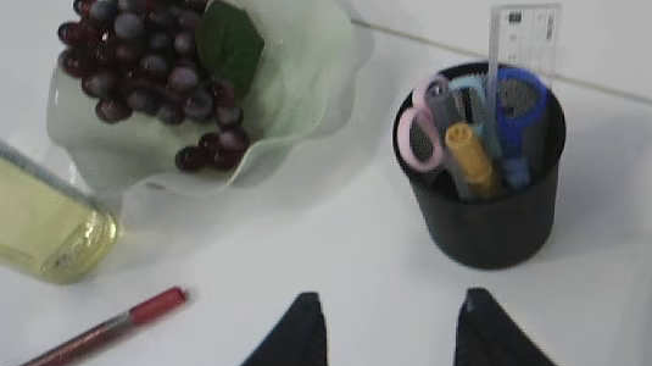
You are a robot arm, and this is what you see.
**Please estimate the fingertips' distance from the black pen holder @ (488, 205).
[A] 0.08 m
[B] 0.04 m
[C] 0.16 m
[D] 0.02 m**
C

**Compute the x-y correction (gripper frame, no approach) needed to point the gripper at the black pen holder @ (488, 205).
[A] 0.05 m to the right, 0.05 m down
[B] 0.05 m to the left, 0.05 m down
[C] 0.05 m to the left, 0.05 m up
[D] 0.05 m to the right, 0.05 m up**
A

